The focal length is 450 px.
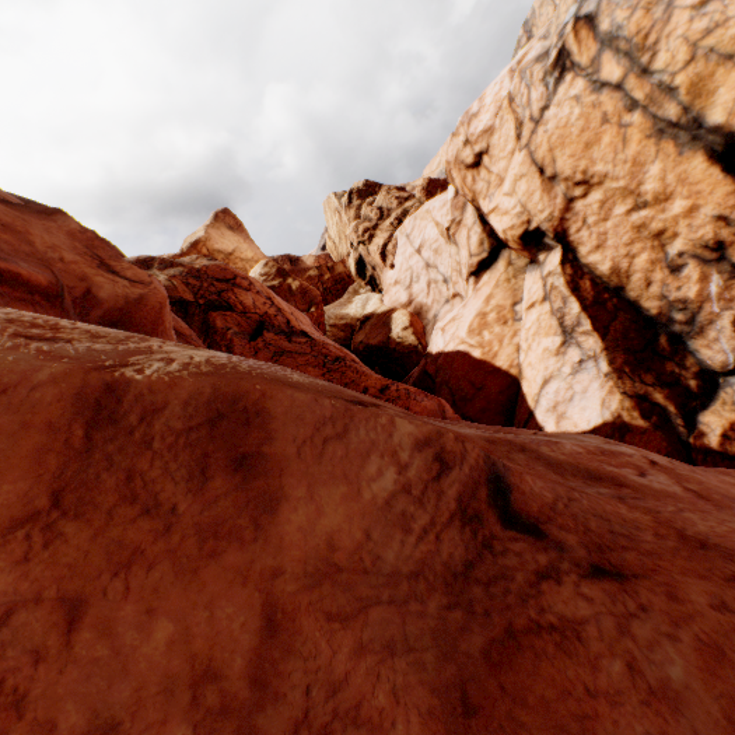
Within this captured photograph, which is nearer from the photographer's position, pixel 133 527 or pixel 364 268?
pixel 133 527

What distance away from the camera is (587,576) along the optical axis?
2904 mm

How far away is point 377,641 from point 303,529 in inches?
22.1

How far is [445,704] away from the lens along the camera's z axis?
6.52ft

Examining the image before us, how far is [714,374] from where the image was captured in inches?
643

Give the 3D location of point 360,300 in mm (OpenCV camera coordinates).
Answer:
(-913, -7675, 50061)

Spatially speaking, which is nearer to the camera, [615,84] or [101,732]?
[101,732]

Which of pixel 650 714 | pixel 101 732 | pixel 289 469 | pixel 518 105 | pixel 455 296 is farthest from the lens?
pixel 455 296

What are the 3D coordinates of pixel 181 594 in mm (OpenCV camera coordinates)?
(-720, 867, 1719)

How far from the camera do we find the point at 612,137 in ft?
51.8

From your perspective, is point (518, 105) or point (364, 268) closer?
point (518, 105)

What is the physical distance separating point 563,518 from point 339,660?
6.78 feet

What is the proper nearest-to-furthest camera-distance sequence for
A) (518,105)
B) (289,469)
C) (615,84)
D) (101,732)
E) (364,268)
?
1. (101,732)
2. (289,469)
3. (615,84)
4. (518,105)
5. (364,268)

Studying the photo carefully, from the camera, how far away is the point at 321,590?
202cm

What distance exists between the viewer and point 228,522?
6.36ft

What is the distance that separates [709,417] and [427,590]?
56.4 feet

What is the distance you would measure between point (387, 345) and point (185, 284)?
25552mm

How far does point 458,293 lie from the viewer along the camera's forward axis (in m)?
29.2

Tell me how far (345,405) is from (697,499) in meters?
4.72

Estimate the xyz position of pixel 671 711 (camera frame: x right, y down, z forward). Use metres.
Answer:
(1.43, 1.62, 2.31)

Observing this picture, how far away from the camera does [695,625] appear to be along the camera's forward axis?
9.04ft

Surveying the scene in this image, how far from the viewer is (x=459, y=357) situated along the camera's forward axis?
23.1 metres

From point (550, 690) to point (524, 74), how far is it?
70.6 feet
